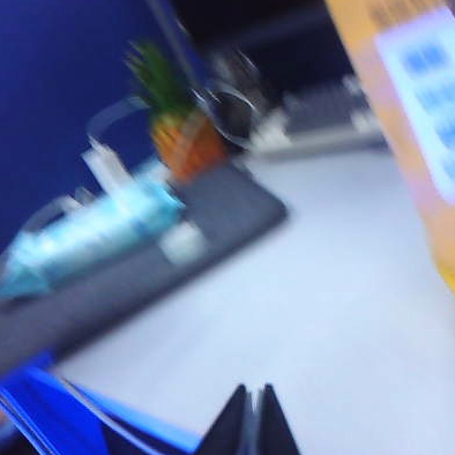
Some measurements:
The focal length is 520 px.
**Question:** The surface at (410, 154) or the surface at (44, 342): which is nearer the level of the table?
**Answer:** The surface at (44, 342) is lower.

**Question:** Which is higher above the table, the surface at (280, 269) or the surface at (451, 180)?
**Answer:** It's the surface at (451, 180).

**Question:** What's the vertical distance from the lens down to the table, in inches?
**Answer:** It's 10 in up.

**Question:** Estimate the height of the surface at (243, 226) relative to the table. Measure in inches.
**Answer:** It's 1 in up.

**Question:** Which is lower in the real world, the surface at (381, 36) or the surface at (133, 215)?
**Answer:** It's the surface at (133, 215).

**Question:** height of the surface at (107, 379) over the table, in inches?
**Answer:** Its height is 0 in.

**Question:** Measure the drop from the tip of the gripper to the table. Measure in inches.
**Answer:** I'd estimate 7 in.

